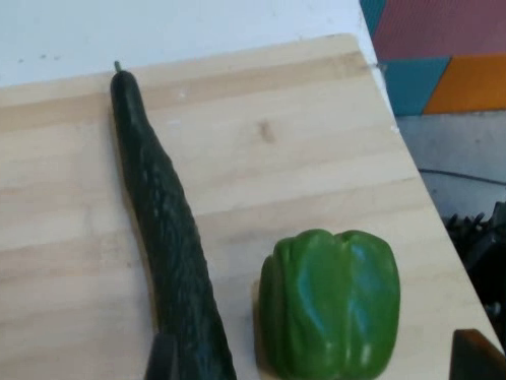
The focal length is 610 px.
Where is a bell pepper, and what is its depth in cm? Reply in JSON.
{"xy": [330, 307], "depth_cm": 32.2}
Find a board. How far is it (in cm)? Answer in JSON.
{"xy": [3, 254], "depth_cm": 39.6}
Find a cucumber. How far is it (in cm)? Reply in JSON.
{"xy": [171, 244], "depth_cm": 36.4}
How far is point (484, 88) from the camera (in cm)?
134.2
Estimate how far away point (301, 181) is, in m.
0.42
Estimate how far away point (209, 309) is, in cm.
34.3
